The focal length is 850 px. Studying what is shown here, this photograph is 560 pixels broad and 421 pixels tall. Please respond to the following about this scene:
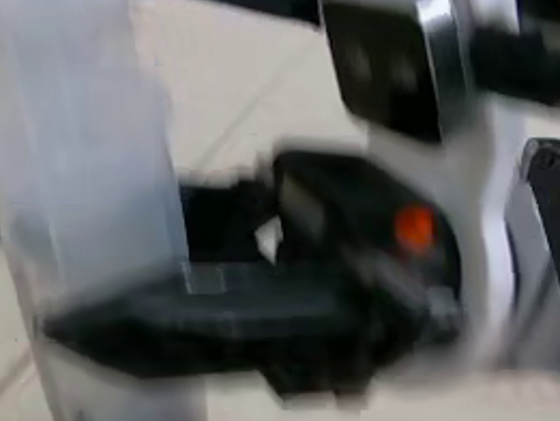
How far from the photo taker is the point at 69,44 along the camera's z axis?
16.4 cm

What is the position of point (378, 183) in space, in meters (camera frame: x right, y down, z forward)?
(0.024, -0.007, 0.222)

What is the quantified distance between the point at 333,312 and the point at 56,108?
0.076 m

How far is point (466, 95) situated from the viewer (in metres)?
0.210

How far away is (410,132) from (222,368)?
78 mm

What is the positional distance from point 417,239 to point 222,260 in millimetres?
49

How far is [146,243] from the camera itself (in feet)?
0.591

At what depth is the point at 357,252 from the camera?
207 millimetres

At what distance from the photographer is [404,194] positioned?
221mm

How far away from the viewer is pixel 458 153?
0.225m

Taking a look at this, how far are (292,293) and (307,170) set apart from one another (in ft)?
0.134

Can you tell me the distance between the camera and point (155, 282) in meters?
0.182

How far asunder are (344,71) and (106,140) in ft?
0.276

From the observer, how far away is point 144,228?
0.180 meters

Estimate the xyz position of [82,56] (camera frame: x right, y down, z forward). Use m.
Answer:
(-0.040, -0.031, 0.166)

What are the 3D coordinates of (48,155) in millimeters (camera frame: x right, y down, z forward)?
(-46, -11, 165)

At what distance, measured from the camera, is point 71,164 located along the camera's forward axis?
168 millimetres
